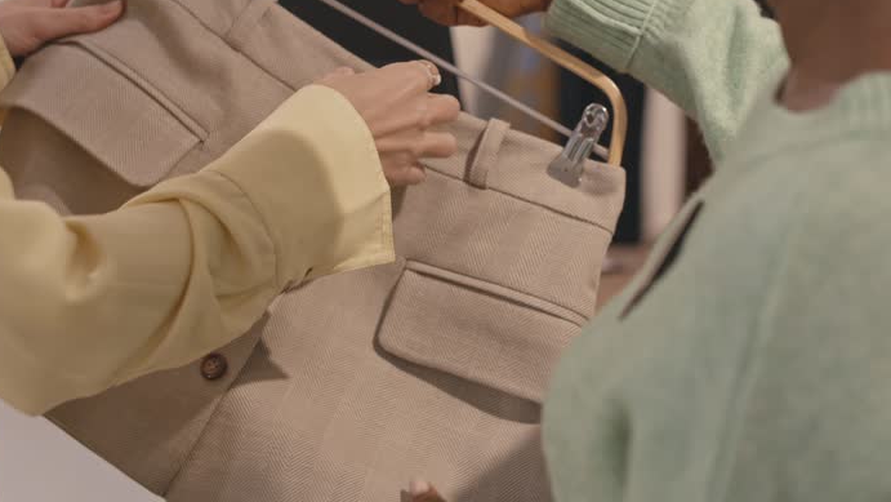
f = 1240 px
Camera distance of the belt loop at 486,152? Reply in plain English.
Roughly 86.2 cm.
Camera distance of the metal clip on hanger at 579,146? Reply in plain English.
Roughly 85.9 cm.
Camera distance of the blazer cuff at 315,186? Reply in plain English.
Roughly 77.4 cm.
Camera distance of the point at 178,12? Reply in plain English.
Roughly 88.6 cm.
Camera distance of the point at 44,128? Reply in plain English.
Roughly 88.2 cm.
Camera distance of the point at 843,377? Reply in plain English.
Roughly 51.6 cm.
